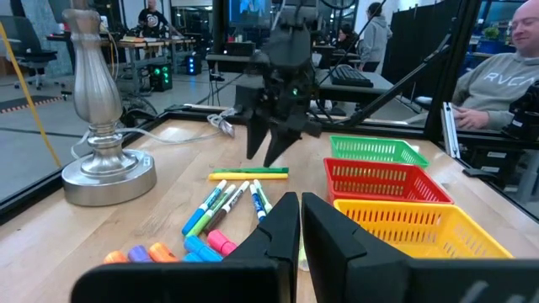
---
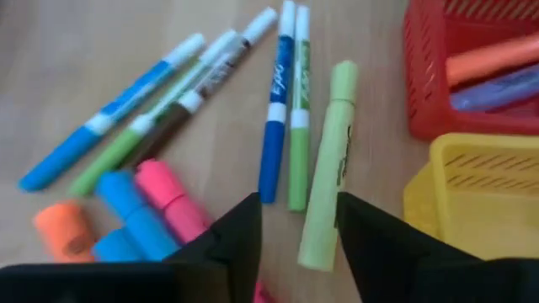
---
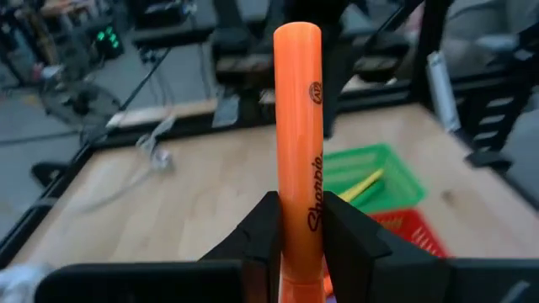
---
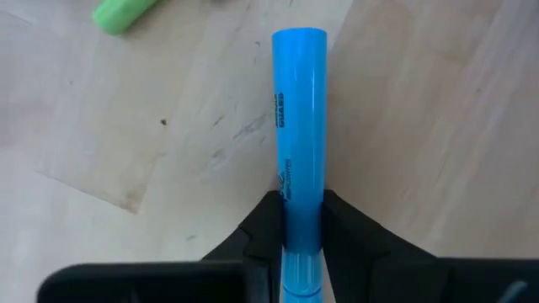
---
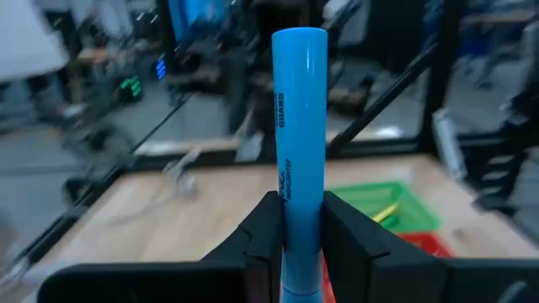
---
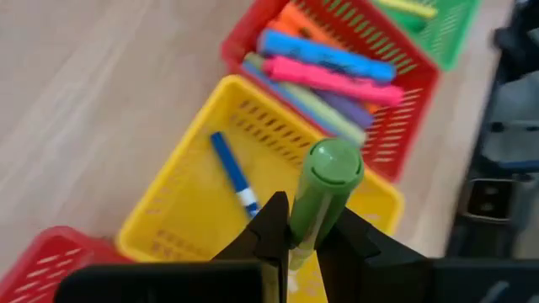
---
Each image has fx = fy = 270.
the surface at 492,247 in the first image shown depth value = 10 inches
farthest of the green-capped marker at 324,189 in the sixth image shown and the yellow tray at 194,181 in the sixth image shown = the yellow tray
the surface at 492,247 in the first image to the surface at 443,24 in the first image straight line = 154 inches
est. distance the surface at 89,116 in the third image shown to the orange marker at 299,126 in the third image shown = 105 inches
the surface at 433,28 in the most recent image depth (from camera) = 10 inches
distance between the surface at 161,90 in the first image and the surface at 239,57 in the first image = 147 inches
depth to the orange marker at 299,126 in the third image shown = 4 inches
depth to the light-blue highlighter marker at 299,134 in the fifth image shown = 3 inches
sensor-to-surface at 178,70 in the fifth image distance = 38 inches
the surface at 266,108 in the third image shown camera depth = 23 inches
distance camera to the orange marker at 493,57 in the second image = 6 inches
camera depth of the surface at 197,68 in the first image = 203 inches
